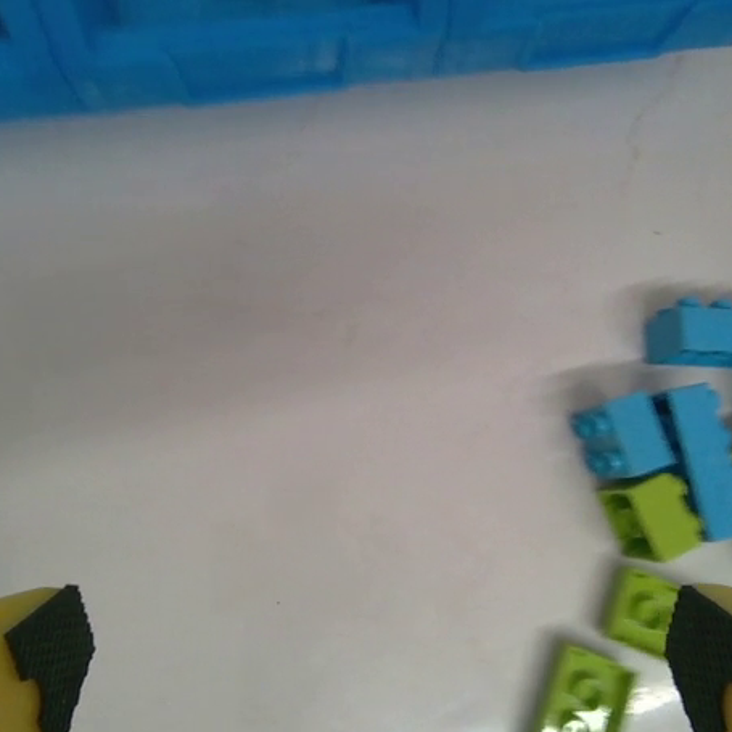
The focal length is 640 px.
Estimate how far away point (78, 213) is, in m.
0.281
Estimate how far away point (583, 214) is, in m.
0.305
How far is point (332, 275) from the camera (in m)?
0.287
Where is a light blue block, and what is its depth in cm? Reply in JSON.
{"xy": [694, 333], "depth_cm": 26.7}
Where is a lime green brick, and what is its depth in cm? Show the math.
Pixel: (641, 608)
Opposite edges: (631, 645), (654, 574)
Span in the image = sqrt((654 - 631)^2 + (645 - 574)^2) = 75 px
True span: about 3.1 cm
Depth = focal length * true span / span in the image = 640 * 3.1 / 75 = 26.5 cm
